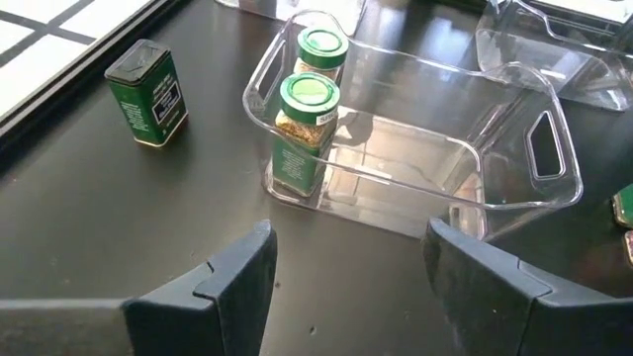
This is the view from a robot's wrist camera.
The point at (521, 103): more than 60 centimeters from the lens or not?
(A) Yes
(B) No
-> (B) No
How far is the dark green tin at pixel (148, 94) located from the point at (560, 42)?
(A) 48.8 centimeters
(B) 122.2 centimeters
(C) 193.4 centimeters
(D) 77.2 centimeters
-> (A) 48.8 centimeters
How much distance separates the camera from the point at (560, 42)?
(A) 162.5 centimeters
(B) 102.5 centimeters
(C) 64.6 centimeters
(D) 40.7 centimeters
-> (D) 40.7 centimeters
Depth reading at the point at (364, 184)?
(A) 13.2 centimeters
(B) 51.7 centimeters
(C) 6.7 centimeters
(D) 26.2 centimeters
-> (D) 26.2 centimeters
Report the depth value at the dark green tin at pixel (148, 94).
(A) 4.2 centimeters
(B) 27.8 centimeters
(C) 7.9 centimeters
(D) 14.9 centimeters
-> (B) 27.8 centimeters
